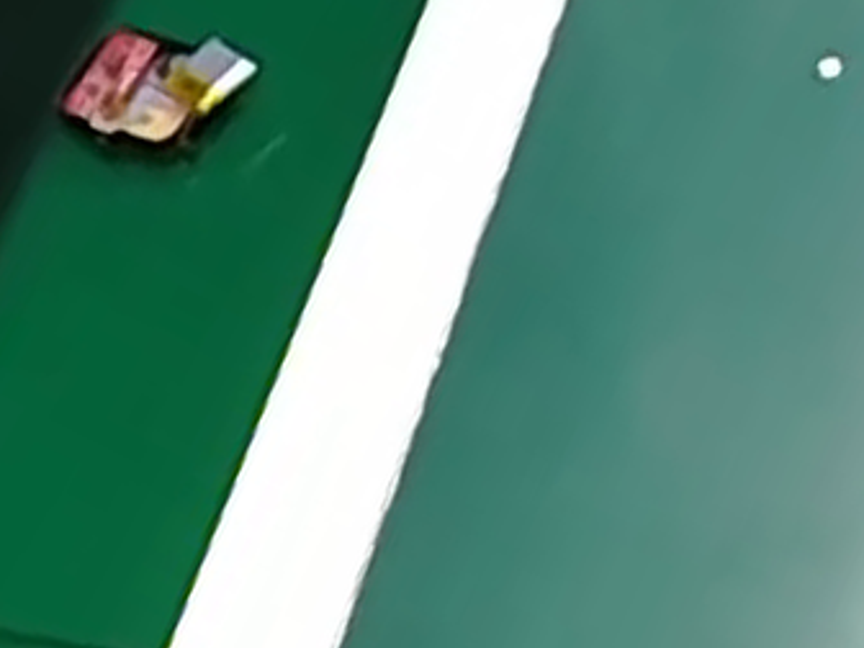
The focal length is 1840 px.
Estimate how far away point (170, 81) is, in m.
0.53
